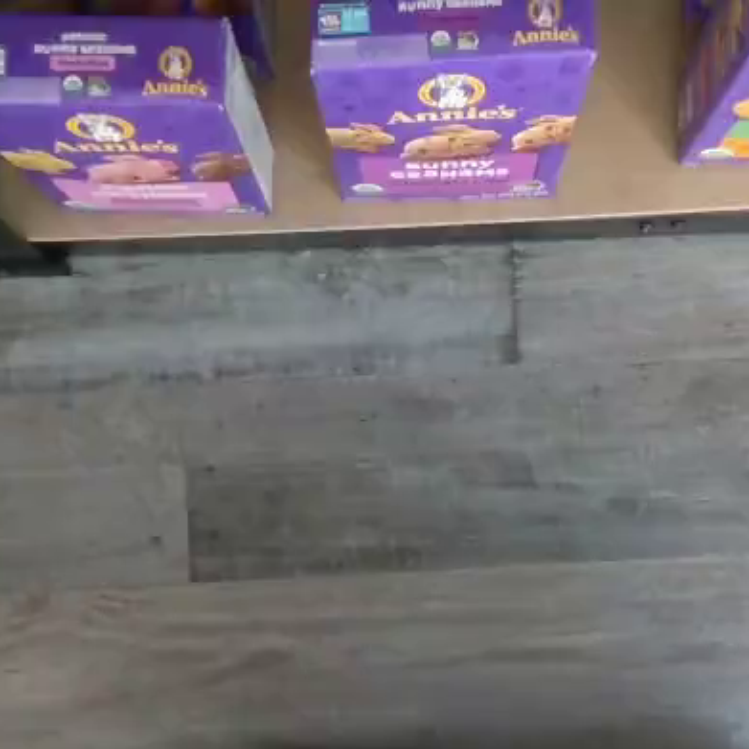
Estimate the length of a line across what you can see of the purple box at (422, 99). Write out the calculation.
True size ≈ 13.6 cm
Edge pixels: (318, 99), (581, 99)
Size in pixels = 581 - 318 = 263 px
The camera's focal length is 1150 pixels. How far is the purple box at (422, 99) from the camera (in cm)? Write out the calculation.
Depth = focal length · true size / size in pixels = 1150 · 13.6 / 263 = 59.5 cm
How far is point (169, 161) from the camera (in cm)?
64.5
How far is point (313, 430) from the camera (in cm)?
81.6
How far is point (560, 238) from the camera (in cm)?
82.2
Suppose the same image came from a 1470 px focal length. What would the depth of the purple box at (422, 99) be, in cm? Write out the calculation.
Depth = focal length · true size / size in pixels = 1470 · 13.6 / 263 = 76.0 cm
